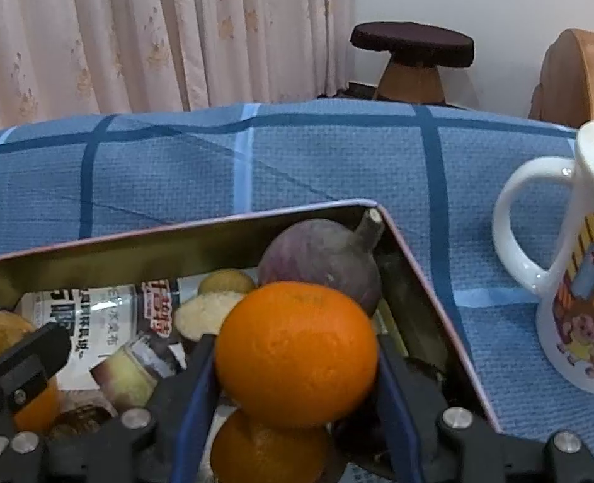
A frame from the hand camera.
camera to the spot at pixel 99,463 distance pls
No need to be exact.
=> 2 inches
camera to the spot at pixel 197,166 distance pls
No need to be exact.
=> 8 inches
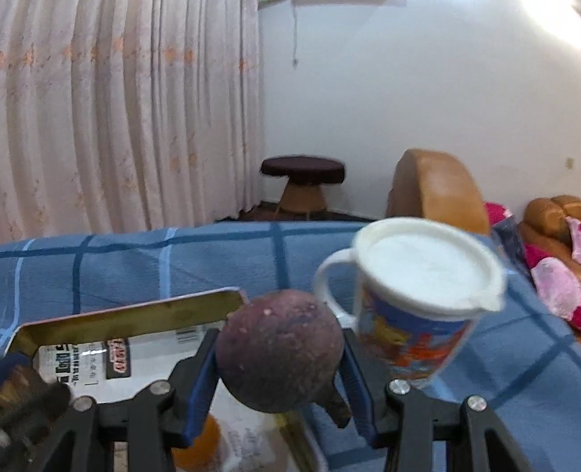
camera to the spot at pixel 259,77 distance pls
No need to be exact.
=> 84 inches
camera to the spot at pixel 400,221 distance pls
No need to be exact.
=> 7 inches
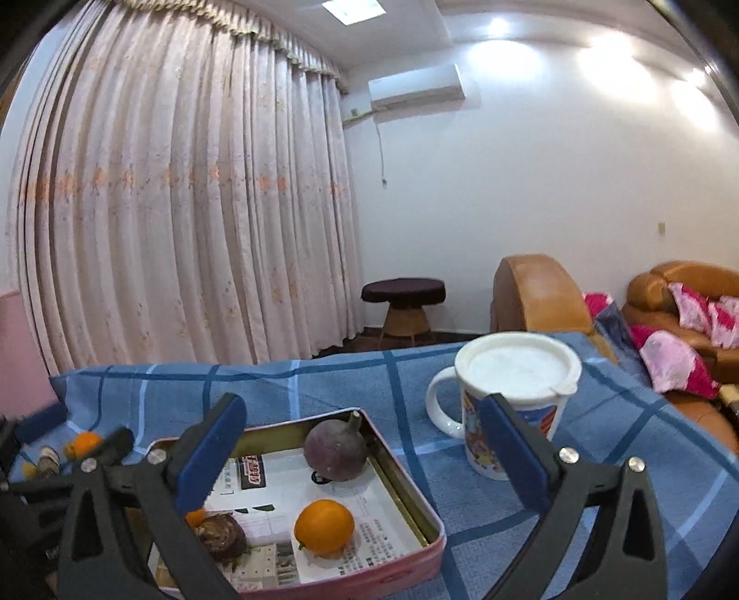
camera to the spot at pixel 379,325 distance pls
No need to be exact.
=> 104 inches
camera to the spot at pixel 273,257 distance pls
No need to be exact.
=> 65 inches
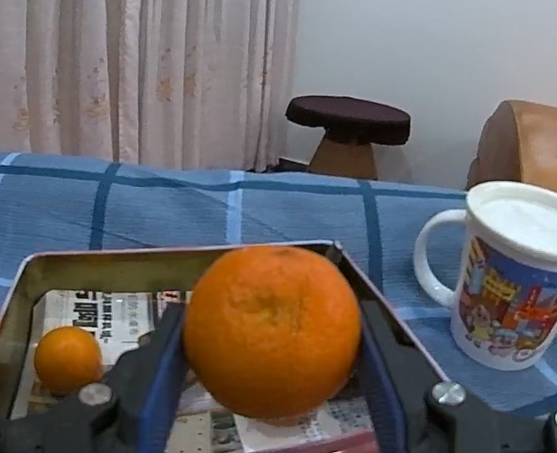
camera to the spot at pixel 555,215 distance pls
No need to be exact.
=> 9 inches
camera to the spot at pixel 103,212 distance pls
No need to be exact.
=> 12 inches
